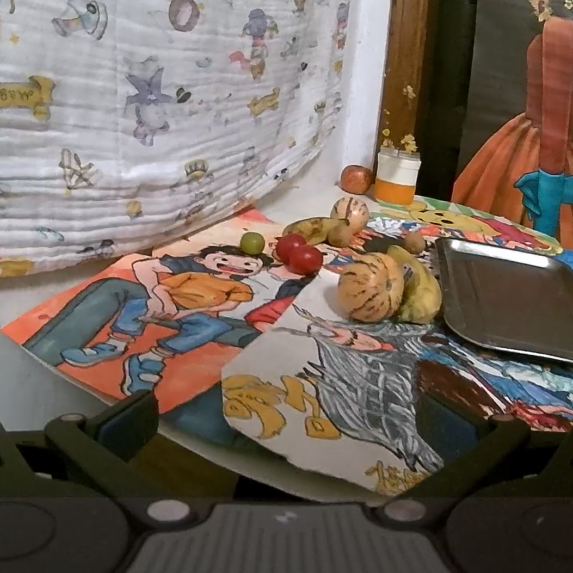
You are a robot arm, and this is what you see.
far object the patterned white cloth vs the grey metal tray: The grey metal tray.
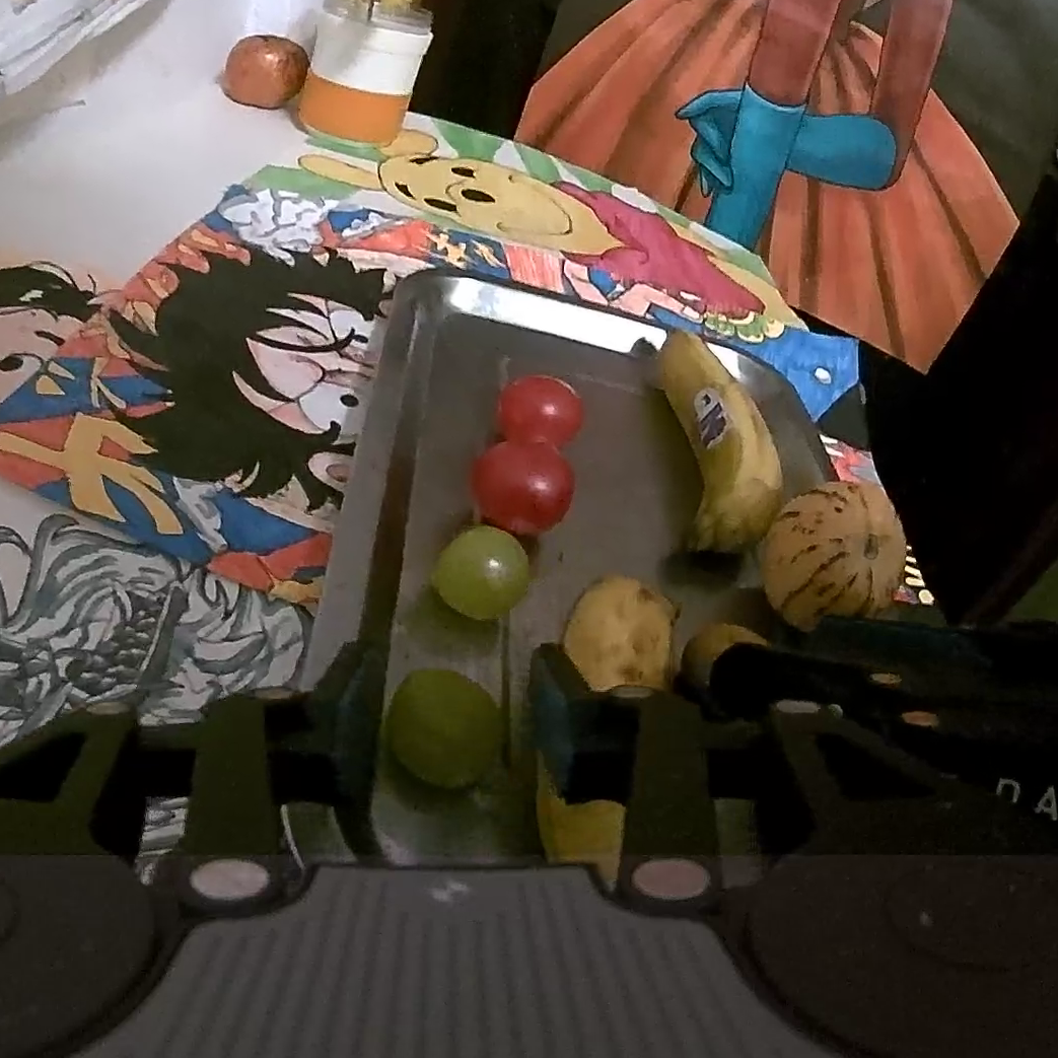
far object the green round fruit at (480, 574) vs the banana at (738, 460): The banana.
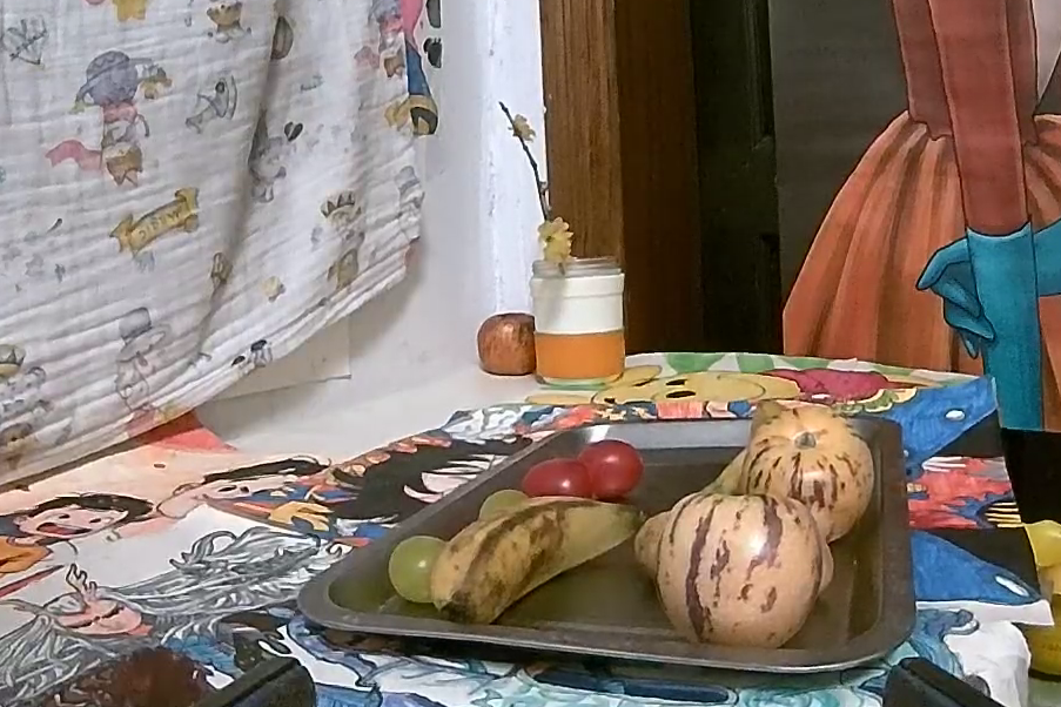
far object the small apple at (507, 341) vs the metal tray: The small apple.
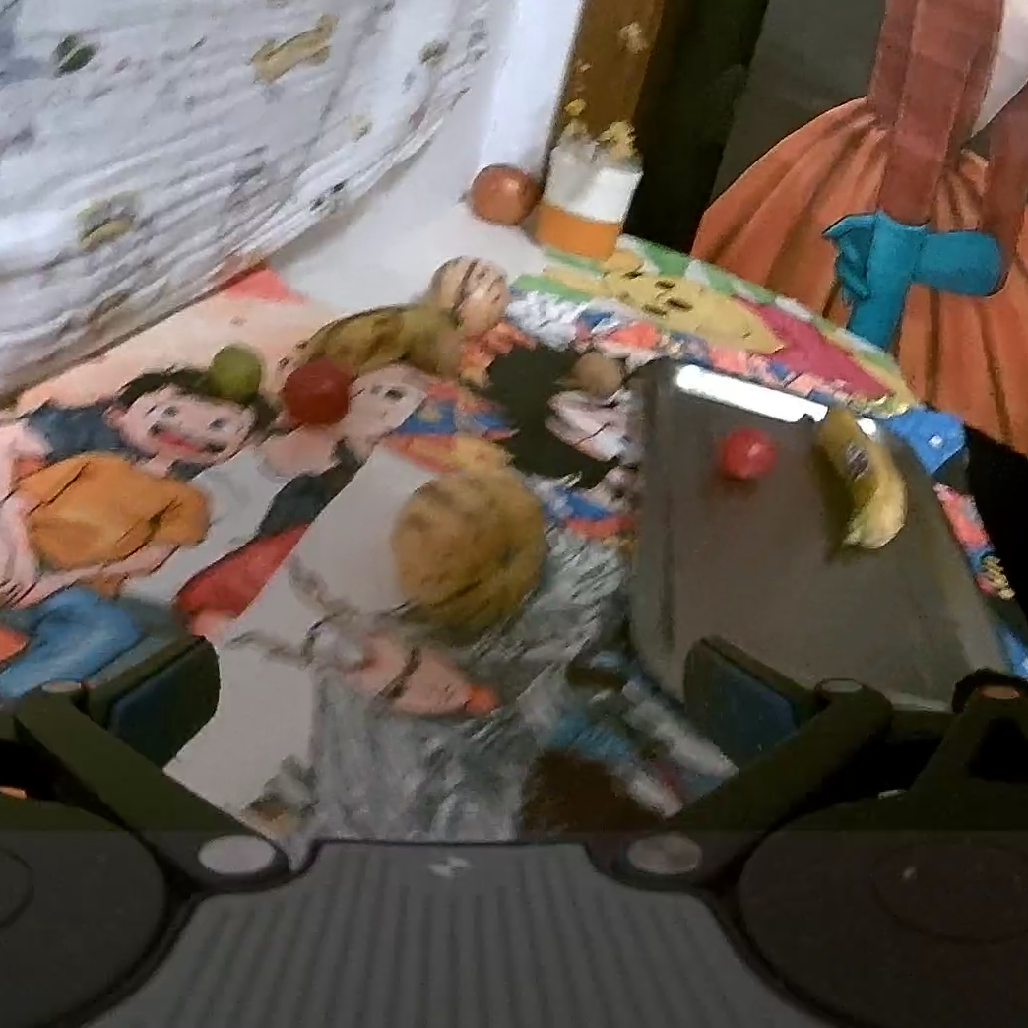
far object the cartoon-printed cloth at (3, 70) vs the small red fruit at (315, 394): The small red fruit.
